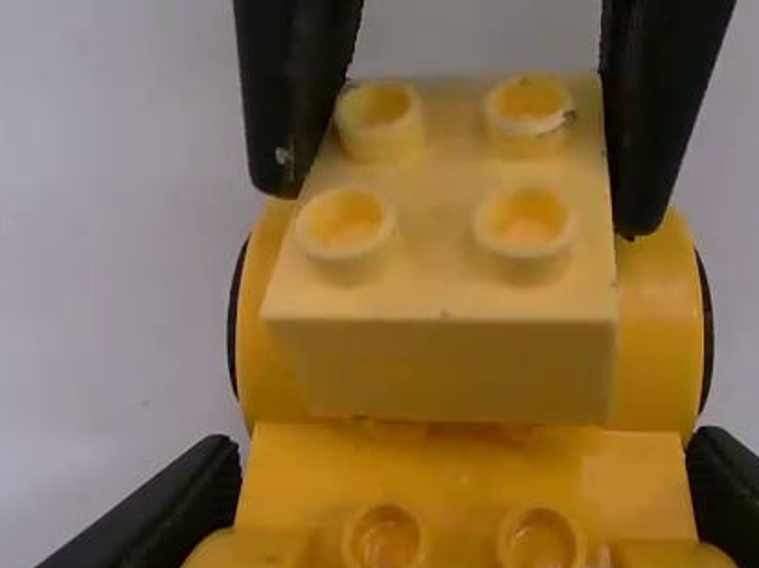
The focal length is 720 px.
Question: The yellow block at (440, 289): lateral and vertical shift needed to align the TCP, in centimetres? Answer in a sentence.
Answer: Before approaching the yellow block at (440, 289), the arm must first move 0.2cm left and 3.7cm up.

